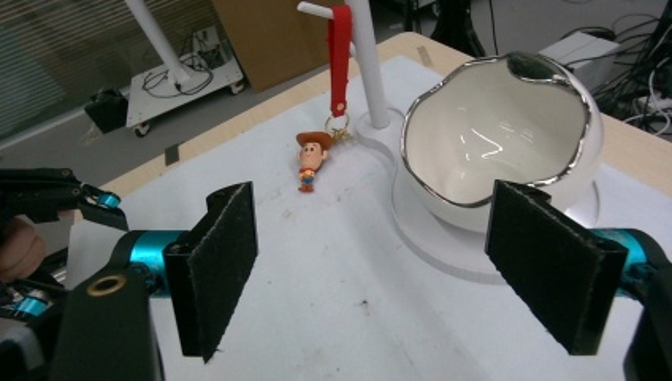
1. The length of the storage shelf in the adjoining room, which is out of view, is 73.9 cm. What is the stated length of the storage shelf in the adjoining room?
73.9 cm.
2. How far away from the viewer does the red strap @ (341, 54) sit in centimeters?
31.5 cm
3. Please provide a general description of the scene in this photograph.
The photograph shows a table with a pale covering, on which a white stand with a round base holds a small figure suspended from a strap, beside a white bowl with a silver, wavy rim. Black gripper jaws with teal parts occupy the foreground. A cluttered floor with cables and a wheeled base is visible in the background.
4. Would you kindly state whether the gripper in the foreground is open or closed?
The gripper is open.
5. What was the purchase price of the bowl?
The photograph cannot show this.
